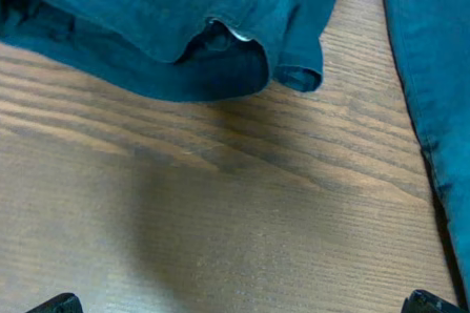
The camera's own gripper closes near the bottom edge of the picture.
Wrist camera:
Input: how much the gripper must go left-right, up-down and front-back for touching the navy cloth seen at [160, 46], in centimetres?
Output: 5.4 left / 5.8 up / 16.9 forward
